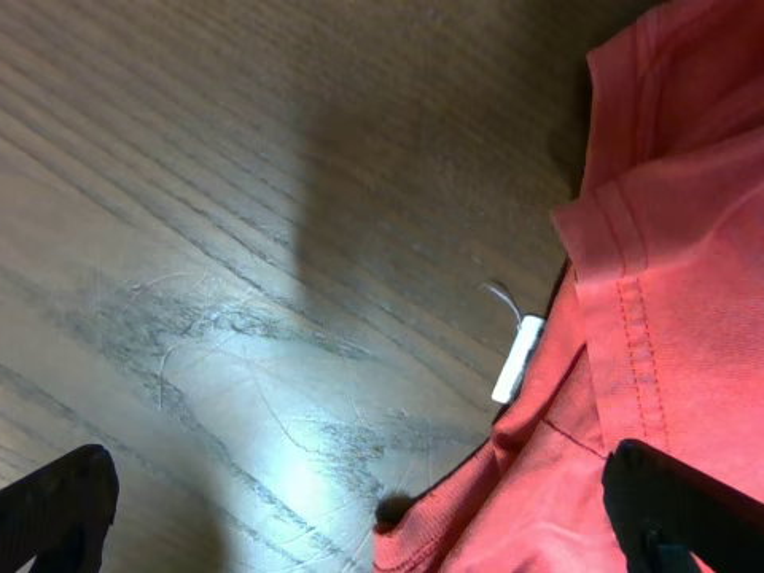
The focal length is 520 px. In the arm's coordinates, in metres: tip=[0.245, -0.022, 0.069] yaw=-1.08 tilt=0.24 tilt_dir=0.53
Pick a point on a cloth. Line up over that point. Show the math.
Cloth: at (701, 355)
Where the gripper would land: (360, 336)
Gap right in the image ≈ 0.097 m
Gap up in the image ≈ 0.004 m
Image right, in the arm's axes = (cos(yaw), sin(yaw)) = (cos(-1.08), sin(-1.08)) = (0.471, -0.882)
Image up, in the arm's axes = (-sin(yaw), cos(yaw)) = (0.882, 0.471)
Move = gap right × image right + gap up × image up = 0.097 × (0.471, -0.882) + 0.004 × (0.882, 0.471) = (0.049, -0.084) m
New position = tip + move = (0.245, -0.022) + (0.049, -0.084) = (0.294, -0.106) m
Distance to move = √(0.049² + (-0.084)²) = 0.097 m
Lined up already (within 0.02 m)? 0.097 ≥ 0.02, so no
